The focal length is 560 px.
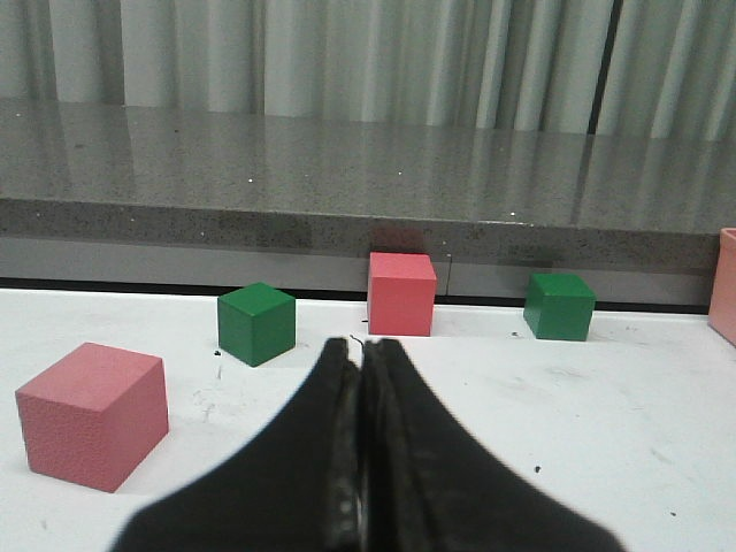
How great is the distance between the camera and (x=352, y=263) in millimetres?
584

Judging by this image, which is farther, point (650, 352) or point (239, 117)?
point (239, 117)

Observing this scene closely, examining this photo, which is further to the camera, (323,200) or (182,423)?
(323,200)

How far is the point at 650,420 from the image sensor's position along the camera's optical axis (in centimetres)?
43.6

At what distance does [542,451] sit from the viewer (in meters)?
0.394

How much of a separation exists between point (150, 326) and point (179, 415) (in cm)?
14.3

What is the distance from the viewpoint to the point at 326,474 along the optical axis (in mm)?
68

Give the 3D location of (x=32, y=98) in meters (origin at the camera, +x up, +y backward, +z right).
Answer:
(0.307, -1.149, -0.679)

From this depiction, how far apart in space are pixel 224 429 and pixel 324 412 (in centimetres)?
33.7

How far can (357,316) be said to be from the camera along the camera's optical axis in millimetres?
561

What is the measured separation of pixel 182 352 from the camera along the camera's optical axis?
18.99 inches

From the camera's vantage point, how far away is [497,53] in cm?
112.0

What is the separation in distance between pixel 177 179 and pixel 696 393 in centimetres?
55.5

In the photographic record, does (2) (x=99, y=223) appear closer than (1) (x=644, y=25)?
Yes

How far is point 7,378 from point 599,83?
1.135 metres

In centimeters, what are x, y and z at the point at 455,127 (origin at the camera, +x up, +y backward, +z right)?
(25.6, -117.5, 18.1)

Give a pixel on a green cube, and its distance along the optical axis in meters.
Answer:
(255,322), 0.457 meters

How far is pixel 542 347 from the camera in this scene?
52.9 cm
